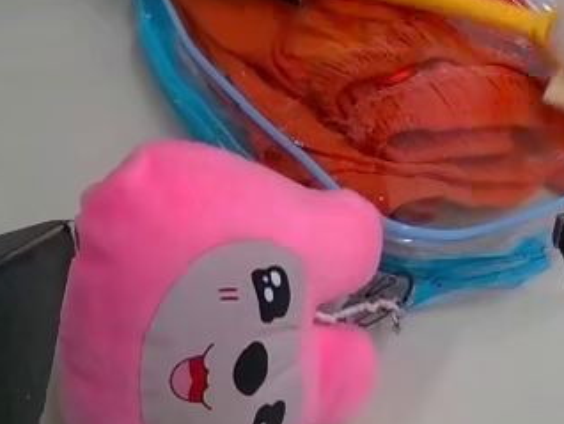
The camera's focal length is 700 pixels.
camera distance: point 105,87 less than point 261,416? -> no
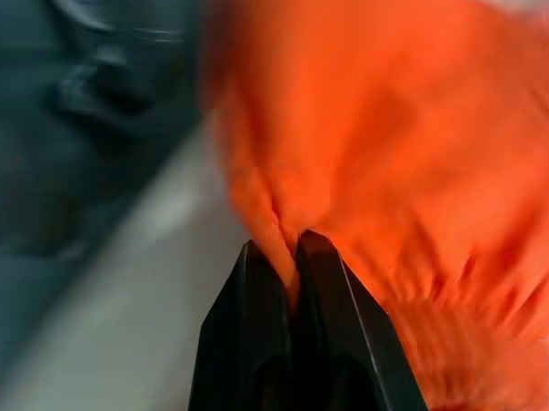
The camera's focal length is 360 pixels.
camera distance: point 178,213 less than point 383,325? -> no
